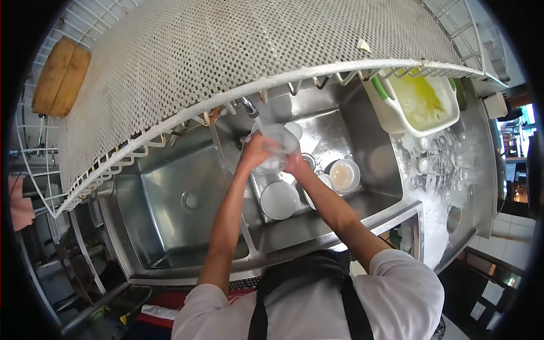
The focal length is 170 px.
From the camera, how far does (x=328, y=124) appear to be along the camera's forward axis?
933mm

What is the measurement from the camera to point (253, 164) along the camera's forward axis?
1.468ft

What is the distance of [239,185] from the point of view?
0.42 metres

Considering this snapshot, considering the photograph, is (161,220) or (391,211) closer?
(391,211)

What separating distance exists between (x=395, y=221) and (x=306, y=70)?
66.7 centimetres

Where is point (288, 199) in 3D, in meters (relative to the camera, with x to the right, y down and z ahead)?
(0.069, 0.127, 0.900)

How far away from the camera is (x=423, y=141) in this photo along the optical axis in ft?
1.74

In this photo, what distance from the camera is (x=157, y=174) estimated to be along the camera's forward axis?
2.509ft

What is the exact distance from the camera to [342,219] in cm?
40.0

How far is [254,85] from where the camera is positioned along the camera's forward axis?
86mm

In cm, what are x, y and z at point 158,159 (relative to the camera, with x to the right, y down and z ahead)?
(-61.5, -8.2, 76.1)

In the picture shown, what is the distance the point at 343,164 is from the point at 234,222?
70.7 cm

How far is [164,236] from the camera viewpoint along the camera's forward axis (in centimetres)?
76.2

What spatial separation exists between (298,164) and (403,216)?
0.47 meters

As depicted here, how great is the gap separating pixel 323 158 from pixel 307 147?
11.0cm

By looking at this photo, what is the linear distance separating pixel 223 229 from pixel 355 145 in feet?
2.78

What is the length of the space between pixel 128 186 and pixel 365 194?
142.4 centimetres

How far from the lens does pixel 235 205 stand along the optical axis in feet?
1.38

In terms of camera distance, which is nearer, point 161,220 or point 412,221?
point 412,221

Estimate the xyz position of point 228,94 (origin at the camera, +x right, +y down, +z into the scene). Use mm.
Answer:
(-26, -44, 86)

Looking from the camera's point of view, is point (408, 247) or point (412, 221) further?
point (408, 247)
